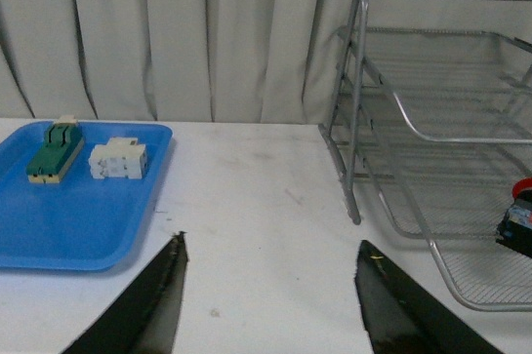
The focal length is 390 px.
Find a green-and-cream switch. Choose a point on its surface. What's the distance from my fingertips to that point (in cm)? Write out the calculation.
Where the fingertips would meet: pixel (264, 237), depth ≈ 10.2 cm
Green-and-cream switch: pixel (54, 153), depth ≈ 58.4 cm
Forward = object depth − fingertip depth = 58.4 − 10.2 = 48.2 cm
Right of the fingertips ≈ -27.3 cm
Down from the fingertips ≈ -2.5 cm
Distance = √(forward² + right² + down²) = √(48.2² + (-27.3)² + (-2.5)²) = 55.5 cm
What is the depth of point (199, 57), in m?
0.665
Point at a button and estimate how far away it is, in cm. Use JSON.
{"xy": [523, 220], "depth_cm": 33.2}
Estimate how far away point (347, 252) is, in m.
0.463
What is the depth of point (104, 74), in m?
0.692
